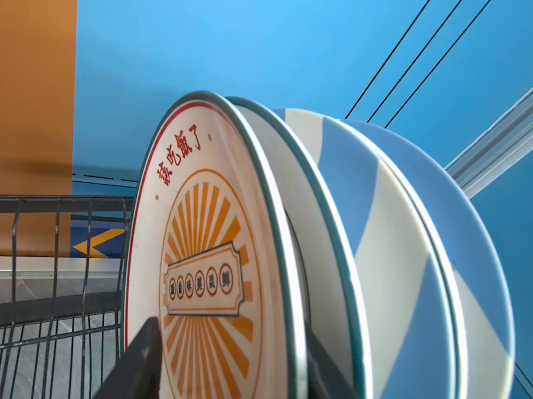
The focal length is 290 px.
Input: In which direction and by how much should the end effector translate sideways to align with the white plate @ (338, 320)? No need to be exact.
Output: 3 centimetres to the right
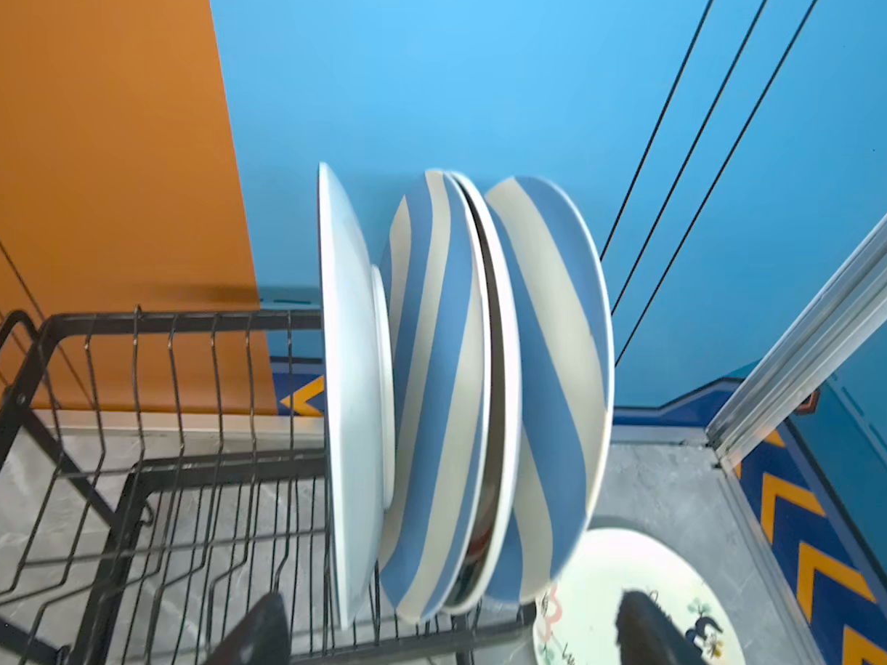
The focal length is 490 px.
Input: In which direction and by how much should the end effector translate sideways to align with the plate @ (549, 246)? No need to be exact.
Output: 4 centimetres to the right
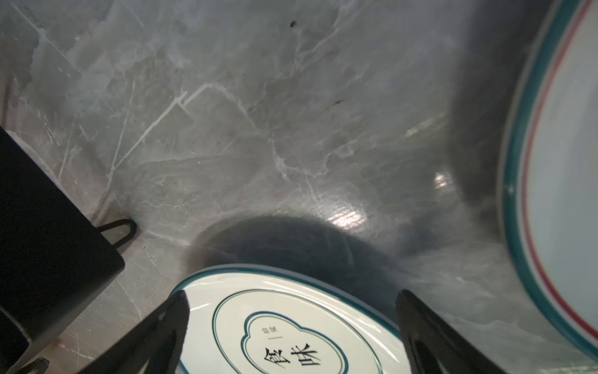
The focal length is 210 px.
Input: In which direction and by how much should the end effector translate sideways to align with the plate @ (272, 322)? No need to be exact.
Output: 1 centimetre to the left
